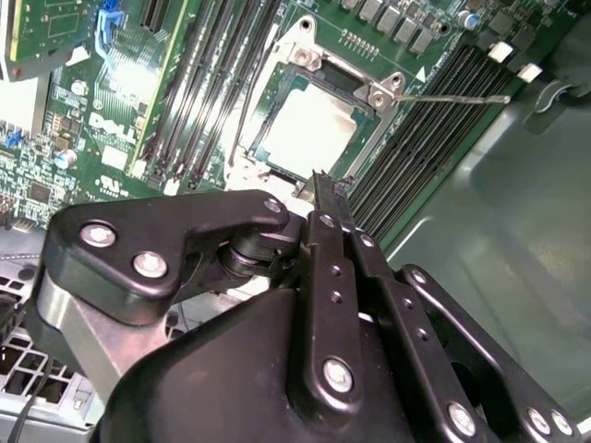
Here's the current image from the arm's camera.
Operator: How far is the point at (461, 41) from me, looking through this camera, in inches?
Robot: 7.3 inches
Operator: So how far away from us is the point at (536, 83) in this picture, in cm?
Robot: 19.3 centimeters
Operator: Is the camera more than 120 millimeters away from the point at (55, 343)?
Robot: no
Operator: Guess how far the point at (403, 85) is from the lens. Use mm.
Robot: 196 millimeters
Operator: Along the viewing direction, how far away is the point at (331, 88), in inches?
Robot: 7.6 inches
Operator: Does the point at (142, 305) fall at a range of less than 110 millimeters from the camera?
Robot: yes
